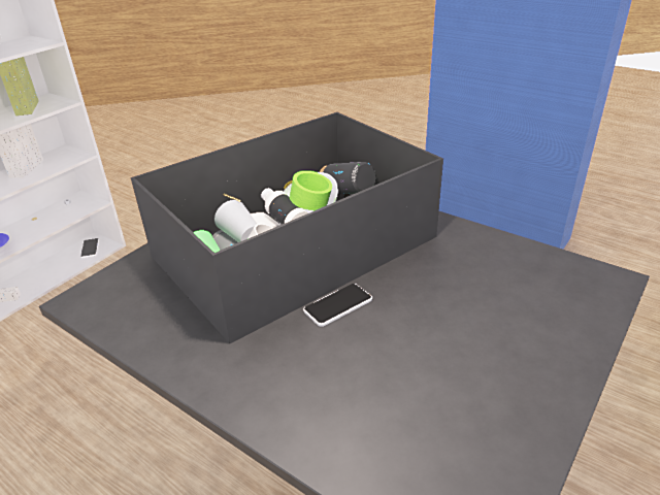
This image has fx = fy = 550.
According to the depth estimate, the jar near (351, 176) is 1.38 m from the camera.
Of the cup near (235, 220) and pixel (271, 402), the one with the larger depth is the cup near (235, 220).
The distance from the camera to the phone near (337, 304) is 1.20 m.
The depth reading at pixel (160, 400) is 1.91 m.
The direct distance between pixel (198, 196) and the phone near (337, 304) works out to 0.47 m.
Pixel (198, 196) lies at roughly 1.38 m from the camera.
